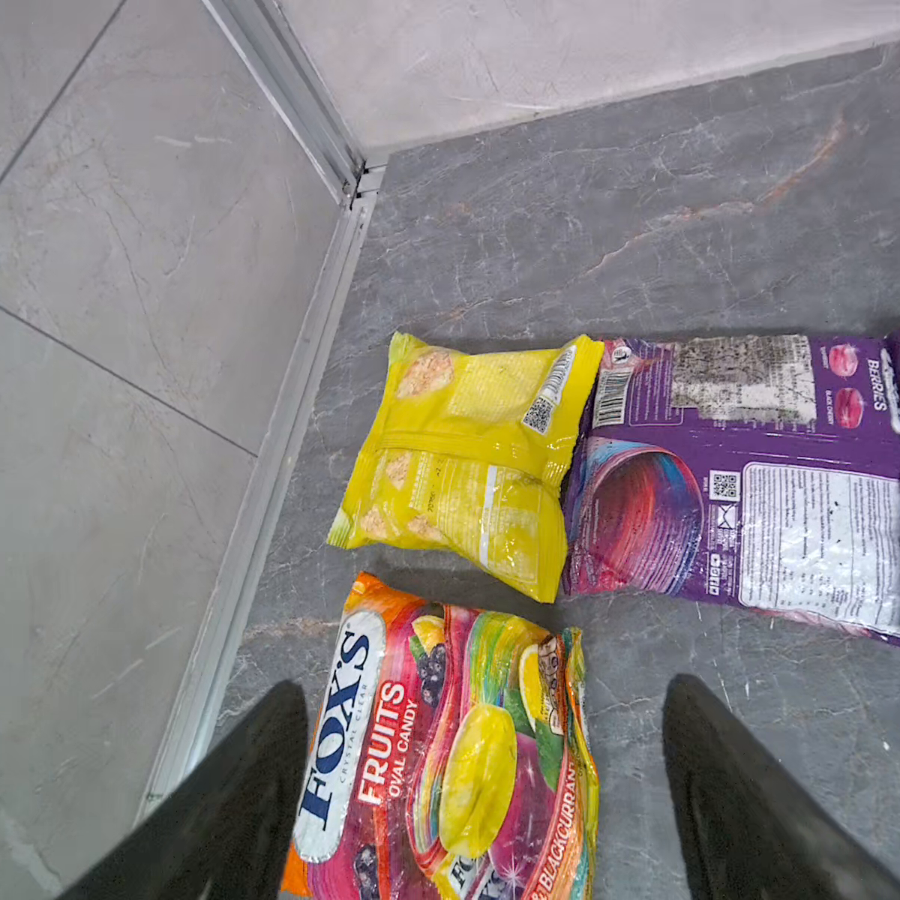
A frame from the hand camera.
In this image, how far are the gripper's fingertips from the purple packet at x=748, y=489?

about 6.5 in

Determine if the end effector, advanced 10 in along its pointing direction, would still be short of the yellow packet at x=463, y=460.

nope

Check whether the end effector's approach axis comes within 0.6 in of the yellow packet at x=463, y=460.

nope

